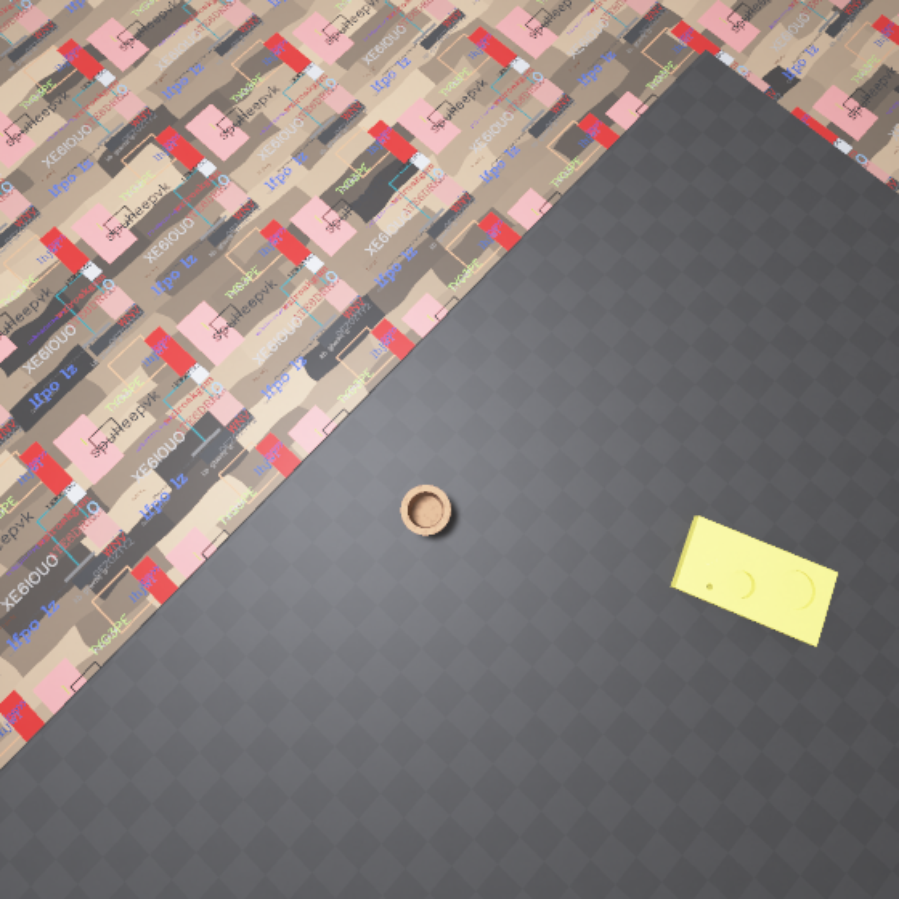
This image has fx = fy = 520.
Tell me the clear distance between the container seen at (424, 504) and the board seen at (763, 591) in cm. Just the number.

16.6

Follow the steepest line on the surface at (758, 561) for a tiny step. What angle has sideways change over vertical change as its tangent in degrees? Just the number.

90

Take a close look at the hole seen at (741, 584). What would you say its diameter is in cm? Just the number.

1.9

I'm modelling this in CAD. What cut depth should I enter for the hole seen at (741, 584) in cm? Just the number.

0.5

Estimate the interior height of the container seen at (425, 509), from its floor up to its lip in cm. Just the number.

2.1

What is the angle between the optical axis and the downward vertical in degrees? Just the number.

9

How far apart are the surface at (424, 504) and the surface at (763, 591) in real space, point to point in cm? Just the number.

24.6

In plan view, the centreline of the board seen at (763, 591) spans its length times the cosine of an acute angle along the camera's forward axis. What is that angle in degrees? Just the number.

69

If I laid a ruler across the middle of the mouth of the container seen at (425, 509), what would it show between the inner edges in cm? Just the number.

2.5

